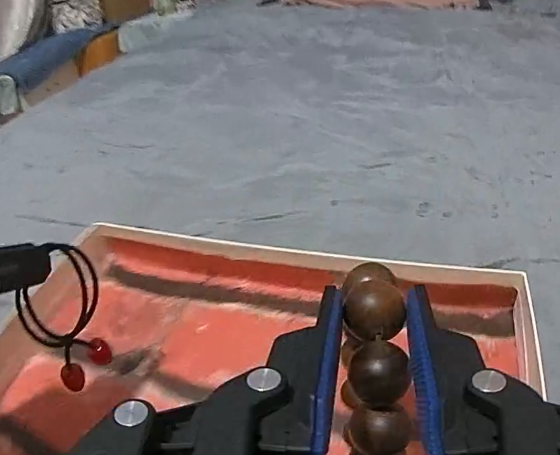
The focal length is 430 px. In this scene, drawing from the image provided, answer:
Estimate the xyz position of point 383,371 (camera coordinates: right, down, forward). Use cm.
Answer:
(2.5, 3.7, 10.3)

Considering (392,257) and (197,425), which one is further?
(392,257)

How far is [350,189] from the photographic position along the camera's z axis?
1.312 feet

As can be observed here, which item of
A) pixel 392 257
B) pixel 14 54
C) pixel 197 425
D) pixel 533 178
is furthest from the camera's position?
pixel 14 54

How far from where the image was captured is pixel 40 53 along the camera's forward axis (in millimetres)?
1524

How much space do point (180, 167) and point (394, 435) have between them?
0.42m

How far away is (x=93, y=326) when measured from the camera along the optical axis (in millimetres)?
298

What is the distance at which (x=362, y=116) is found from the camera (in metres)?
0.53

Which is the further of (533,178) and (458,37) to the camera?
(458,37)

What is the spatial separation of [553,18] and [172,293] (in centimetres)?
131.7

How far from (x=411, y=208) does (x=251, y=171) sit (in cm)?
17.4

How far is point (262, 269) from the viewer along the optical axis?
1.014 feet

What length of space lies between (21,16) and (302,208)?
6.488ft

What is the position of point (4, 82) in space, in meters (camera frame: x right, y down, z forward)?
(-1.112, -0.515, 1.379)

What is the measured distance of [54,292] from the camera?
30.2 centimetres

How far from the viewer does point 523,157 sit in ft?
1.35

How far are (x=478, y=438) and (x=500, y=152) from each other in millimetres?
431

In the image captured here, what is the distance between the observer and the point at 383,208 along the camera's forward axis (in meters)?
0.37

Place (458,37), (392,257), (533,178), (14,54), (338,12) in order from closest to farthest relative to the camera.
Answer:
(392,257) < (533,178) < (458,37) < (338,12) < (14,54)

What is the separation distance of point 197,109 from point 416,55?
0.41 metres

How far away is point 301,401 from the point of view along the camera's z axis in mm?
78

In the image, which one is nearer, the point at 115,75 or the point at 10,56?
the point at 115,75

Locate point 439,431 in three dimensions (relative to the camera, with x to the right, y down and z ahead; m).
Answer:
(0.026, 0.036, 0.066)
